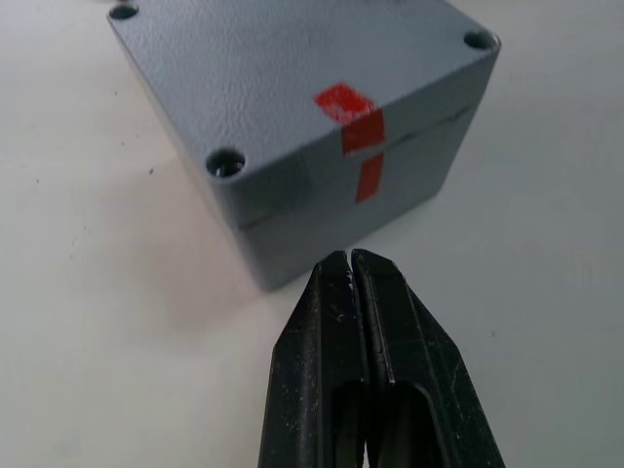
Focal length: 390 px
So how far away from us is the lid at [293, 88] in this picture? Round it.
around 3 inches
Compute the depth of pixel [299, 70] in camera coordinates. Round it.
around 3 inches
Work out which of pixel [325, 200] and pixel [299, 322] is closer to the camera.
pixel [299, 322]
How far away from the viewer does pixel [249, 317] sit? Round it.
around 5 inches
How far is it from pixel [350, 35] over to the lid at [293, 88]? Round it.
around 1 inch
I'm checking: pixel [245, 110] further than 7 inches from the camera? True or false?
false
